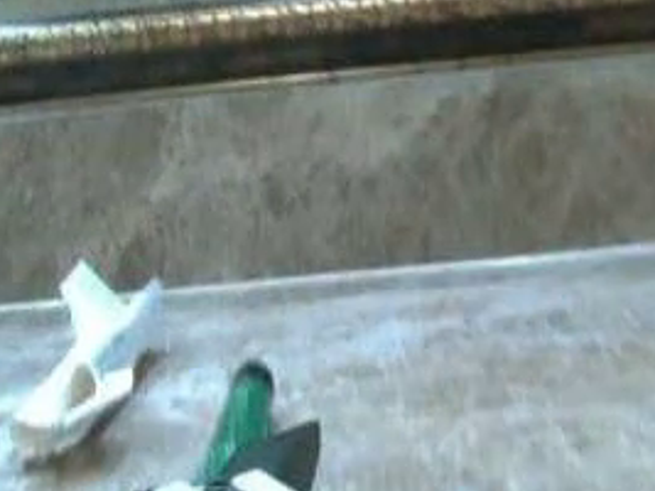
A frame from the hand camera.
How far back from the lens is point (263,281)? Answer in inches.
Depth: 27.3 in.
Is point (195,421) in front of point (545,168), as seen from the camera? Write 1 for yes and 0 for no.
1
Distance between point (15,450) and point (87,369) please
Answer in inches.
Around 1.9 in.
How much distance separates the camera from point (15,450)? Answer in inches.
Estimated at 18.7 in.
I need to know which of point (496,170) and point (87,369) is farther from the camera.
Point (496,170) sits farther back.
How long would a straight line from point (629,170) to point (195,421) be? Answer in inches.
Estimated: 14.8 in.
How far from the camera would you say point (629,170) is? Answer in inches.
Estimated at 24.8 in.
Point (545,168) to point (496,170), how far? Answer in inches.
Just about 1.6 in.
